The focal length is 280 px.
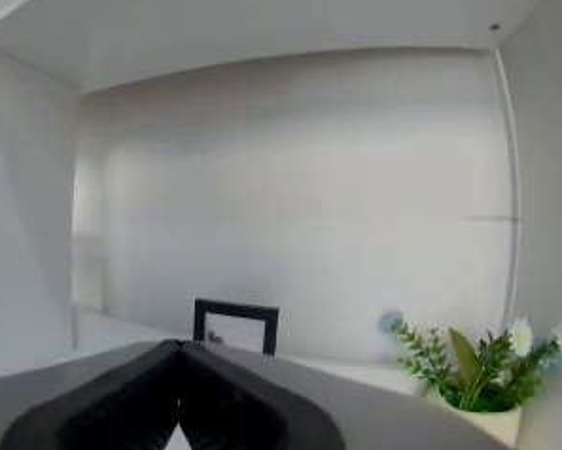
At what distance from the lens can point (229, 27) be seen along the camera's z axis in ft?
1.010

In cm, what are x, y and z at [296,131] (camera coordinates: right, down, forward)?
(2.7, -14.0, 42.9)

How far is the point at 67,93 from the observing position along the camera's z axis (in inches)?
14.55

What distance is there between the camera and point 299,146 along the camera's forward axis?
0.429 metres

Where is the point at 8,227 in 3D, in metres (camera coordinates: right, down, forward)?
(-0.376, 0.010, 0.280)

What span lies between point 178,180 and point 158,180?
1.78 inches

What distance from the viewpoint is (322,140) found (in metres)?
0.423

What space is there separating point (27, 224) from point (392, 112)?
56.6 cm

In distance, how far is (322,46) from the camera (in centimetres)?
36.8

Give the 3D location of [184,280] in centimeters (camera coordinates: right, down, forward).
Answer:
(-16.1, 9.9, 46.7)

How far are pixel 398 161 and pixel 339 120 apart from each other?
101 mm

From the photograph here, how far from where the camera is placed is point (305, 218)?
431 millimetres

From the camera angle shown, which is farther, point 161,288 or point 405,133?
point 161,288

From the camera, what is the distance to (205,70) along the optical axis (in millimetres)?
452

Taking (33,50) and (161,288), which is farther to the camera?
(161,288)

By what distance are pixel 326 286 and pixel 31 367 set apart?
1.599ft

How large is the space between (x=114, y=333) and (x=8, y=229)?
0.818 ft

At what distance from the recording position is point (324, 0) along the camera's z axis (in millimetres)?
273

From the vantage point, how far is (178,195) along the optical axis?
0.467 meters

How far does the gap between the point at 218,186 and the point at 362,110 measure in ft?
0.810

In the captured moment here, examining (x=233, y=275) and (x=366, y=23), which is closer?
(x=366, y=23)
